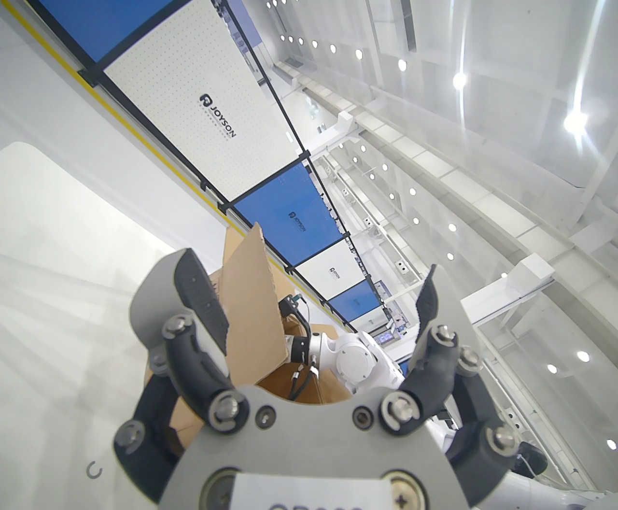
Q: Estimate the camera's range to point (561, 209). Report lengths in centimetres.
A: Point (561, 209) sits 623cm from the camera.
Q: Pick the nearer of point (398, 311) and point (353, 159).
A: Of point (398, 311) and point (353, 159), the lower depth value goes to point (398, 311).
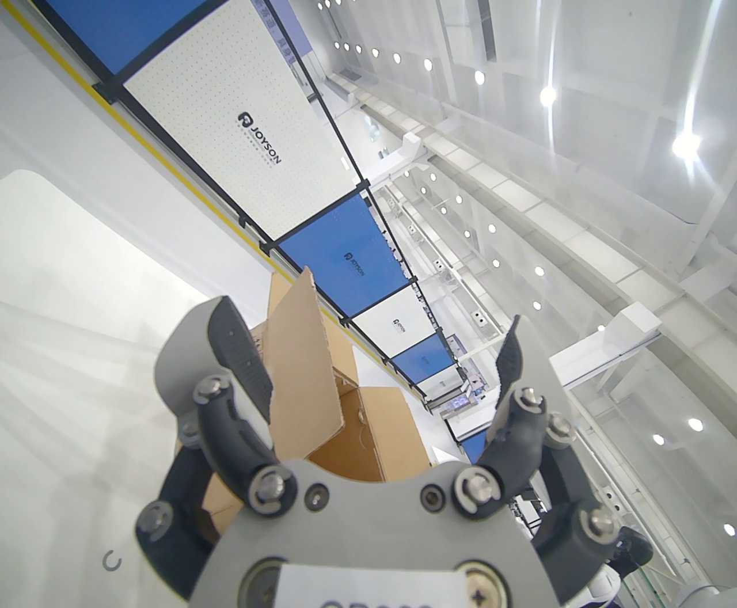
Q: Estimate the camera's range to point (182, 30). Report lengths in centimetres.
A: Point (182, 30) sits 150cm from the camera.
Q: Pick the nearer of point (245, 258) and point (426, 50).
A: Of point (245, 258) and point (426, 50), the lower depth value goes to point (245, 258).
